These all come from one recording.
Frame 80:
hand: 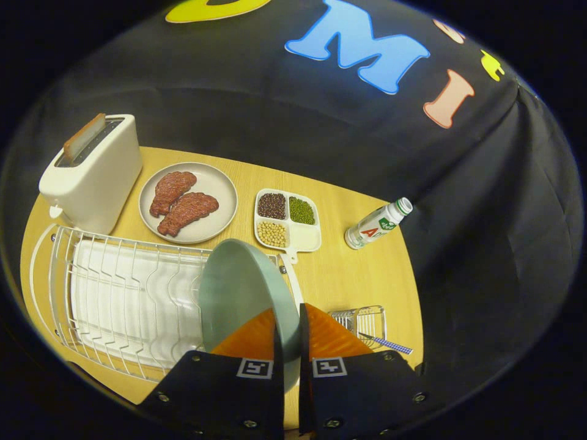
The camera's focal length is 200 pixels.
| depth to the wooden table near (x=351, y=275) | 45.0 cm |
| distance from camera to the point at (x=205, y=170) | 41.7 cm |
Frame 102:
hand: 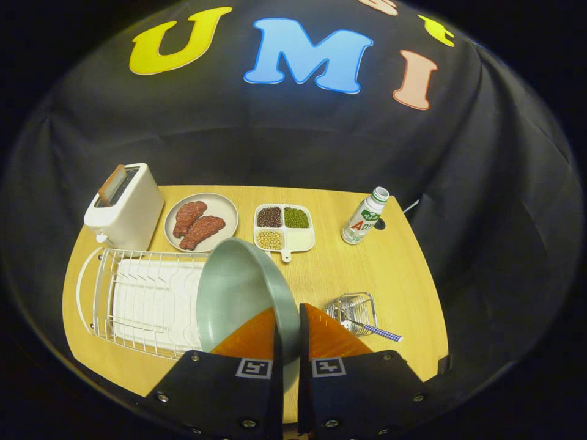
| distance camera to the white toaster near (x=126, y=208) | 31.3 cm |
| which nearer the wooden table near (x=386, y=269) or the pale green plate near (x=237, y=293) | The pale green plate |
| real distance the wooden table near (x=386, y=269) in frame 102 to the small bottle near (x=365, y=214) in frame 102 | 20.0 cm |
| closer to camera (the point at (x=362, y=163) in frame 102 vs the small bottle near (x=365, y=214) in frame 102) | The small bottle near (x=365, y=214) in frame 102 |
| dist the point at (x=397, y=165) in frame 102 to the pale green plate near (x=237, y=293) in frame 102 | 80.4 cm |
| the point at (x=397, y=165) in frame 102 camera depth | 72.9 cm |
